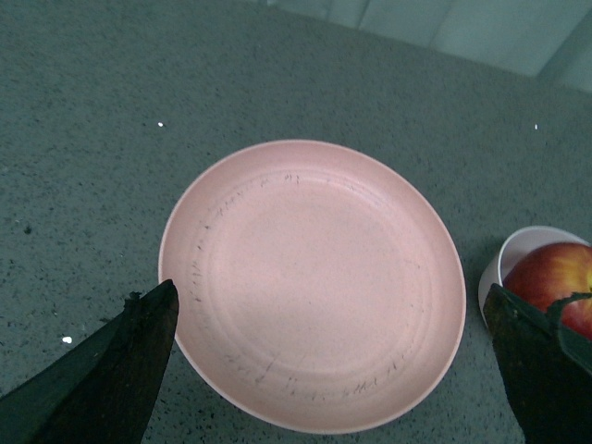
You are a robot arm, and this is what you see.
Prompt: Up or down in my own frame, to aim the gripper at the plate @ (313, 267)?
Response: Down.

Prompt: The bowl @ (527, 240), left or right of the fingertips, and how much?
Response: 183 mm right.

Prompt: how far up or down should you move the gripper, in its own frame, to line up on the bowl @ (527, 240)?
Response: 94 mm down.

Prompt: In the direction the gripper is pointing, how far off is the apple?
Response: 129 mm.

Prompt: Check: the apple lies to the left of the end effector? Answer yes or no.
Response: No.

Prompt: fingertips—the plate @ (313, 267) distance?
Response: 184 mm.

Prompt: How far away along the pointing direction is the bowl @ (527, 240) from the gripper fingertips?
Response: 179 mm.

